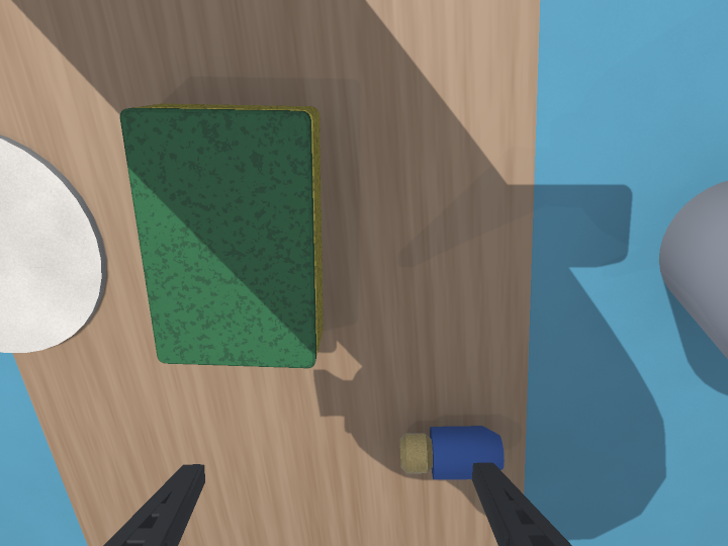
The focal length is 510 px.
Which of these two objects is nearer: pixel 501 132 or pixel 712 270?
pixel 712 270

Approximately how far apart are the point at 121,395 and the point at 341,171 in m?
0.147

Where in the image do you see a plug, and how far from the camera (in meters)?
(450, 451), 0.216 meters

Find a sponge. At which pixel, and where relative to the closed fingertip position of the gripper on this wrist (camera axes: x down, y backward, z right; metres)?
(229,231), offset (-0.063, -0.048, -0.040)

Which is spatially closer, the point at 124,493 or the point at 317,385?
the point at 317,385

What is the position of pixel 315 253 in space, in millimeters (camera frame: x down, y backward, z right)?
(-7, -185, -17)

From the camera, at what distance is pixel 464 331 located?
21.7cm

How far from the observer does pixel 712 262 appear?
0.533 feet

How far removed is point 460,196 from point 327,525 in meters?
0.180

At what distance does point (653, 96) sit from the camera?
0.591 feet

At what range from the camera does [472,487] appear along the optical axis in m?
0.248

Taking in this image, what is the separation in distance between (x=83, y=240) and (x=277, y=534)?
0.572 feet

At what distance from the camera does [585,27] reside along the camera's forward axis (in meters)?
0.173

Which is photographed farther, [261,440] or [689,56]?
[261,440]

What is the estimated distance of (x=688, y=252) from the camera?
178mm

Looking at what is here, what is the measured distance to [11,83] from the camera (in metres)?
0.186

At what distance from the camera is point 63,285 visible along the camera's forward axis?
21.1cm

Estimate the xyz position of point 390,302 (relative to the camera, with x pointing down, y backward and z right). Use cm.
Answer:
(1.3, -21.3, 1.1)
